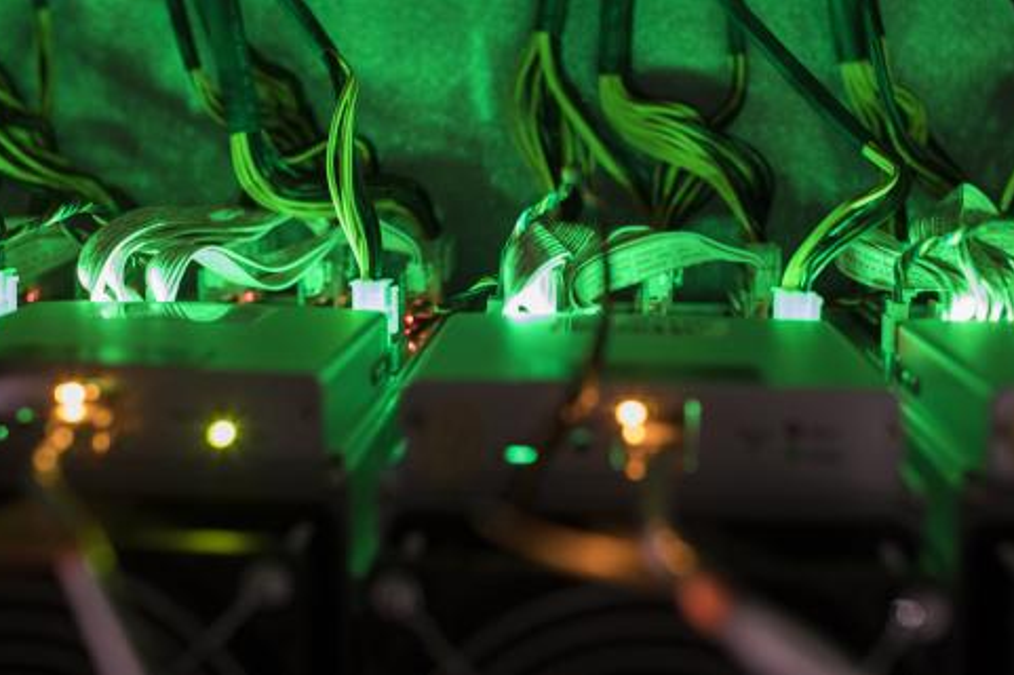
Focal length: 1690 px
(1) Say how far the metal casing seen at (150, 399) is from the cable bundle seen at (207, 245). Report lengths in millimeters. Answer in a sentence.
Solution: The vector from the metal casing seen at (150, 399) to the cable bundle seen at (207, 245) has a length of 92 millimetres.
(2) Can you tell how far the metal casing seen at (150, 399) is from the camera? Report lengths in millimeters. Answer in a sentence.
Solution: From the lens, the metal casing seen at (150, 399) is about 407 millimetres away.
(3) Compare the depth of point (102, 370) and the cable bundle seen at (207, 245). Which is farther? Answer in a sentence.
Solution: From the camera's viewpoint, the farther of point (102, 370) and the cable bundle seen at (207, 245) is the cable bundle seen at (207, 245).
